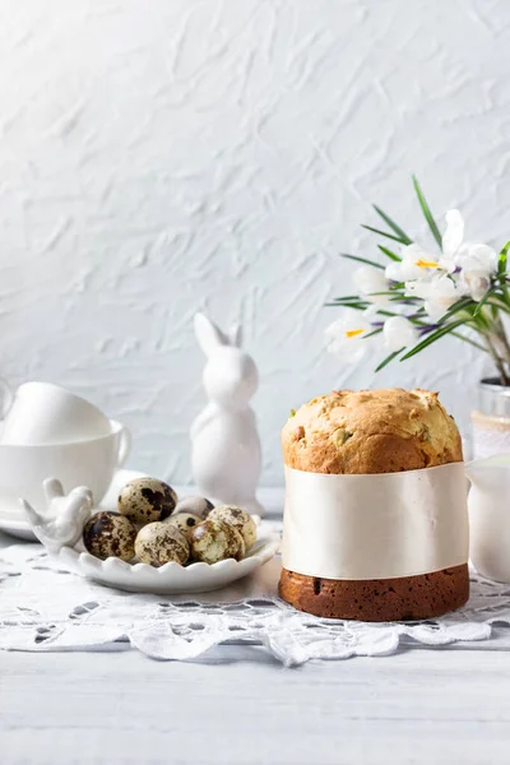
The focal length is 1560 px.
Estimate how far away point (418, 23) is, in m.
1.114
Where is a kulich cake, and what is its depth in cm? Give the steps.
Pixel: (376, 522)
Edge pixels: (366, 392), (381, 619)
Apparent span = √((381 − 366)² + (619 − 392)²) = 227 px
Actual span ≈ 12.0 cm
Depth = focal length × actual span / apparent span = 1560 × 12.0 / 227 = 82.5 cm
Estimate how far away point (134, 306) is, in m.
1.163
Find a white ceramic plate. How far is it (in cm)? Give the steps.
Pixel: (170, 571)
Edge pixels: (63, 566), (274, 553)
Apparent span = √((274 − 63)² + (566 − 553)²) = 211 px
Actual span ≈ 11.6 cm
Depth = focal length × actual span / apparent span = 1560 × 11.6 / 211 = 85.8 cm
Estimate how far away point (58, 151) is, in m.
1.154
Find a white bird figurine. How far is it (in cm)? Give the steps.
Pixel: (60, 515)
Edge pixels: (43, 545), (78, 486)
Apparent span = √((78 − 43)² + (545 − 486)²) = 69 px
Actual span ≈ 3.8 cm
Depth = focal length × actual span / apparent span = 1560 × 3.8 / 69 = 85.9 cm
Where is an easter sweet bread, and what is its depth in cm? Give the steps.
Pixel: (374, 453)
Edge pixels: (366, 392), (379, 619)
Apparent span = √((379 − 366)² + (619 − 392)²) = 227 px
Actual span ≈ 12.0 cm
Depth = focal length × actual span / apparent span = 1560 × 12.0 / 227 = 82.5 cm
